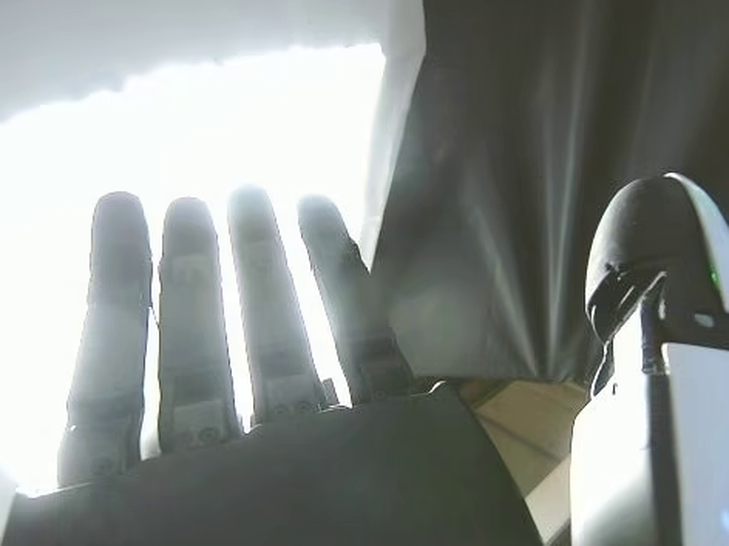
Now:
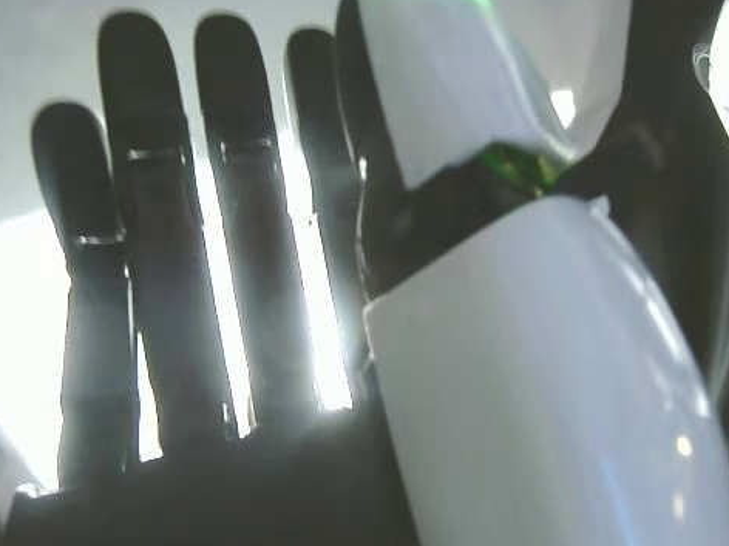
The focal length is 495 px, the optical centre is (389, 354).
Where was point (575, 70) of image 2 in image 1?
[374, 30]
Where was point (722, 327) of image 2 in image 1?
[542, 245]
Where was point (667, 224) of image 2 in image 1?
[488, 160]
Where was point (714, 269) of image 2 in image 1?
[529, 195]
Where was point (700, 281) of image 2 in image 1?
[520, 207]
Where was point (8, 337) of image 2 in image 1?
out of view
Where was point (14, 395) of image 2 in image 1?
out of view
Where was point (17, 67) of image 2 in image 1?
out of view
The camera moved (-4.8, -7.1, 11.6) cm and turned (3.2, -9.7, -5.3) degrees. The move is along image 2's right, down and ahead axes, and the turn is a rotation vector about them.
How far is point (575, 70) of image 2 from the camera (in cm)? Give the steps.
Match in image 1: (374, 30)
Lens distortion: too large to triangulate
Estimated depth ≈ 36.9 cm
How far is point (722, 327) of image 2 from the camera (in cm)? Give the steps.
Match in image 1: (542, 245)
Lens distortion: too large to triangulate
Estimated depth ≈ 65.5 cm
